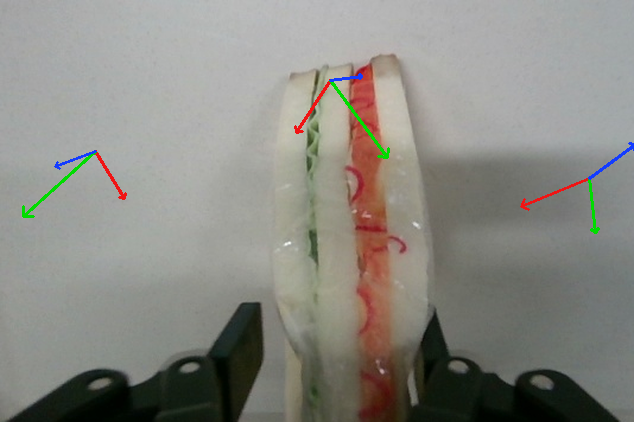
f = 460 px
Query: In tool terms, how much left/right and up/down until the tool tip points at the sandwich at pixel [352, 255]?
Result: right: 0.6 centimetres; up: 3.4 centimetres
